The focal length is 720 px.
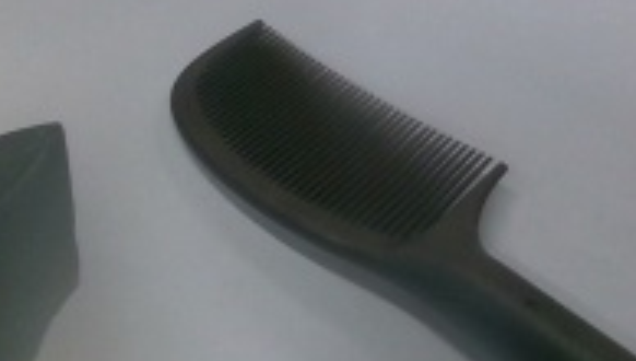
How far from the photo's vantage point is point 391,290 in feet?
0.607

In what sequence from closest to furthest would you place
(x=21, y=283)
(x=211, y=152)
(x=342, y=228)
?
(x=21, y=283)
(x=342, y=228)
(x=211, y=152)

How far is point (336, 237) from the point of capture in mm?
188

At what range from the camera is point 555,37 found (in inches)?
8.83

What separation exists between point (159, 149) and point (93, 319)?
0.055m

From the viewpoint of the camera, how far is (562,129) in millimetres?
204

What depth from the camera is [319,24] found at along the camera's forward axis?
243mm

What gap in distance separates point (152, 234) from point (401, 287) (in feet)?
0.238

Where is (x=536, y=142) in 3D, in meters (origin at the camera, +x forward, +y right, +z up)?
(0.203, 0.063, 0.011)

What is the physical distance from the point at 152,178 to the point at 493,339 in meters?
0.109

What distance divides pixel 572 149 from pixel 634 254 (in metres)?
0.035

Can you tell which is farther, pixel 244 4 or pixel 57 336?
pixel 244 4

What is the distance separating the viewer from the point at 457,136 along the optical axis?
8.20 inches

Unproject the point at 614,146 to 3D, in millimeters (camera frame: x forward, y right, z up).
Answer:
(199, 84, 10)

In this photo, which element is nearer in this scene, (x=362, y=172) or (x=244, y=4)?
(x=362, y=172)

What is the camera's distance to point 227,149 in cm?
21.2

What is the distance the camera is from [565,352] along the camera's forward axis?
0.158m

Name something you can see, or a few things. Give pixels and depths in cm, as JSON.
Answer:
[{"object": "comb", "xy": [417, 214], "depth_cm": 18.9}]
